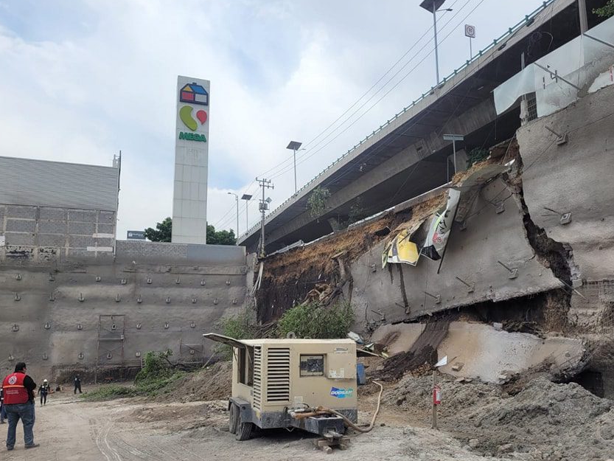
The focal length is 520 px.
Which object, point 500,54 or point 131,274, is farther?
point 131,274

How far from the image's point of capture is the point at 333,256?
26.5 m

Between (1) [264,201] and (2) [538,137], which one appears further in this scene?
(1) [264,201]

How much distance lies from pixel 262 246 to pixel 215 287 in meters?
5.73

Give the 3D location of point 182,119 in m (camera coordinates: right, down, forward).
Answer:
(-11.96, -10.67, 50.13)

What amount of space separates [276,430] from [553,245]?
8.54 meters

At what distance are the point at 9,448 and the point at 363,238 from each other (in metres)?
17.6

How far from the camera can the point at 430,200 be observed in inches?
839

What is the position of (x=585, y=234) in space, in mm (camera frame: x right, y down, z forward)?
(6759, 111, 12717)

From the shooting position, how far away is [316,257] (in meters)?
29.0

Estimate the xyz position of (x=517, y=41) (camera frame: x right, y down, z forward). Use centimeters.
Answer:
(835, -747, 2093)

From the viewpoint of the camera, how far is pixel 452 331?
649 inches

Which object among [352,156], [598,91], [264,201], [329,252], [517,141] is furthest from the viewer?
[264,201]

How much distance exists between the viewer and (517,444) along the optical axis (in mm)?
8880

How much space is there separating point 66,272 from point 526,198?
29166 millimetres

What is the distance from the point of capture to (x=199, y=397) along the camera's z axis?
19171 millimetres

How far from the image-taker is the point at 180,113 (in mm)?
50172

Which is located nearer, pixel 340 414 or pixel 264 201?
pixel 340 414

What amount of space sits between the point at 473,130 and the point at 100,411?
804 inches

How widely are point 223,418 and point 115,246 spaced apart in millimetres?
24646

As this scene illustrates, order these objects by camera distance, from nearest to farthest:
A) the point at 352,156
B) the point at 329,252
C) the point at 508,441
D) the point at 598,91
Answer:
the point at 508,441 < the point at 598,91 < the point at 329,252 < the point at 352,156

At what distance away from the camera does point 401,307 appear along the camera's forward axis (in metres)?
20.4

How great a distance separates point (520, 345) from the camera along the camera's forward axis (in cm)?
1354
